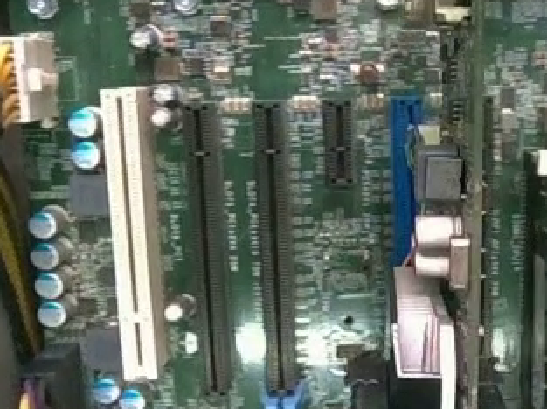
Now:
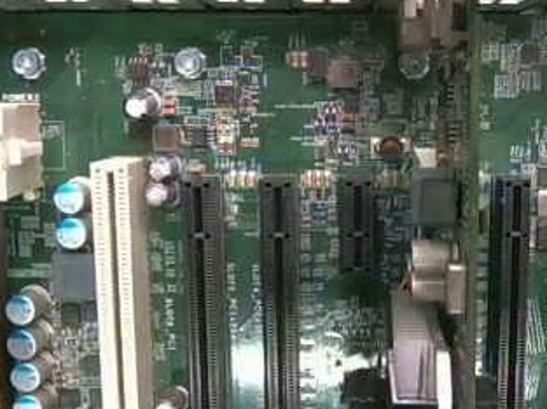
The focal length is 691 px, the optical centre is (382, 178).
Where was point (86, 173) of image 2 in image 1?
[97, 102]
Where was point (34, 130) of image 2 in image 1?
[49, 63]
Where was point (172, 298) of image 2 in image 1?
[177, 213]
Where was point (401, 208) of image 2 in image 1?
[378, 128]
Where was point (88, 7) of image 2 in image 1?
out of view
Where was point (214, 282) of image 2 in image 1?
[214, 196]
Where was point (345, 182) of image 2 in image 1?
[327, 103]
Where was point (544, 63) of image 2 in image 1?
out of view
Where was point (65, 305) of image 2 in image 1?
[82, 222]
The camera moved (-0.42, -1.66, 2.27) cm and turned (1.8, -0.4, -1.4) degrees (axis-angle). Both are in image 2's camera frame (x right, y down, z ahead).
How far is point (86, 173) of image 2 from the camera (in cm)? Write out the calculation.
In image 1: (97, 102)
Lens distortion: small
With the camera's turn undone = (97, 102) rotated by (-1.8, 0.4, 1.4) degrees = (105, 117)
Disparity in y = 117 - 173 = -56 px
Pixels from centre = 117 - 178 = -61 px
Depth = (focal length × move down - pixels from centre × move ahead) / disparity = (691 × (-1.66) - (-61) × 2.27) / (-56) = (-1147.06 - (-138.47)) / (-56) = -1008.59 / (-56) = 18.0 cm
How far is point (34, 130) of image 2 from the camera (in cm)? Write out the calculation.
In image 1: (49, 63)
Lens distortion: small
With the camera's turn undone = (49, 63) rotated by (-1.8, 0.4, 1.4) degrees = (59, 78)
Disparity in y = 78 - 130 = -52 px
Pixels from centre = 78 - 178 = -100 px
Depth = (focal length × move down - pixels from centre × move ahead) / disparity = (691 × (-1.66) - (-100) × 2.27) / (-52) = (-1147.06 - (-227)) / (-52) = -920.06 / (-52) = 17.7 cm
